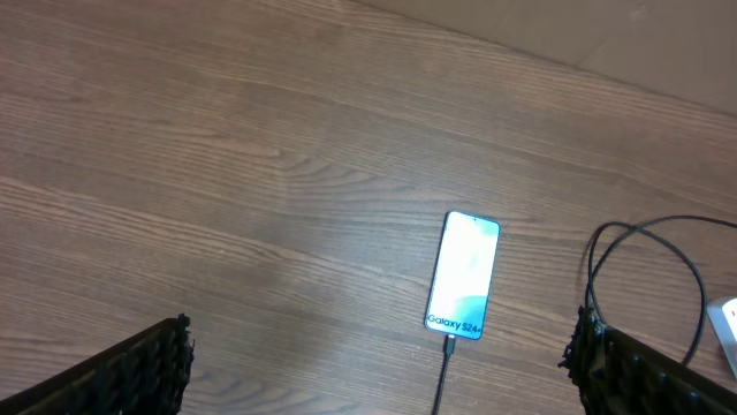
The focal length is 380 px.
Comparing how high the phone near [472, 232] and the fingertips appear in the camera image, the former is higher.
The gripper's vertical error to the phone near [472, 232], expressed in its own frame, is 7.0 inches down.
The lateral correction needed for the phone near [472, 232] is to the right.
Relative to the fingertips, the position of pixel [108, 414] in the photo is lower.
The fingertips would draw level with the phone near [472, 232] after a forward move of 14.4 inches.
